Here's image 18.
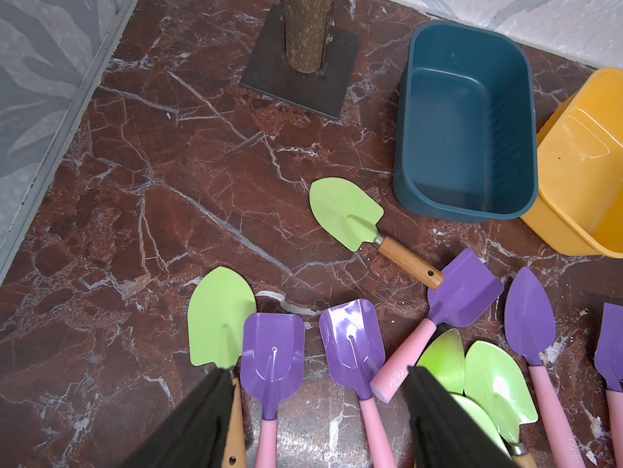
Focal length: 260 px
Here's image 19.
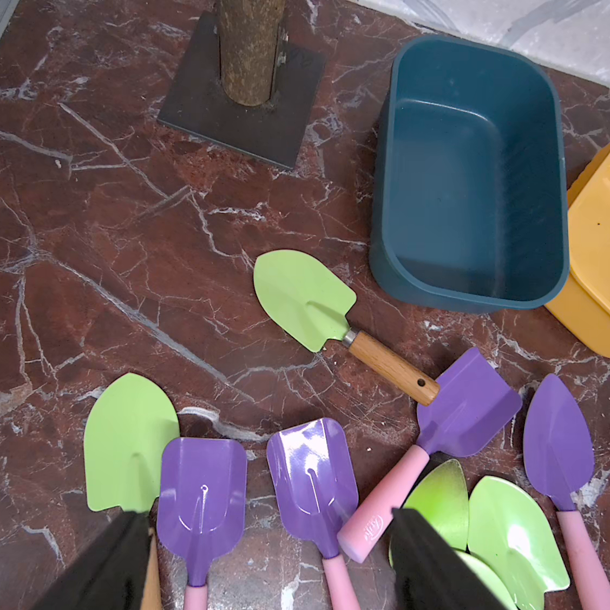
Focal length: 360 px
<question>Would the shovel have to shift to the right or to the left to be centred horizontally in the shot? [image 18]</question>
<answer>left</answer>
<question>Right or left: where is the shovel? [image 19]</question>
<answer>left</answer>
